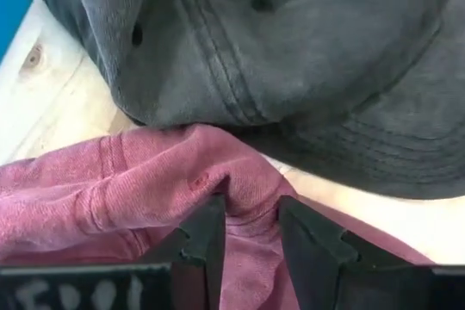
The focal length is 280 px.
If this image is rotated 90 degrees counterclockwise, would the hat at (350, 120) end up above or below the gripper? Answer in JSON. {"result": "above"}
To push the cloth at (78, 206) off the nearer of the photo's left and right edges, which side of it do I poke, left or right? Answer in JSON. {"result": "right"}
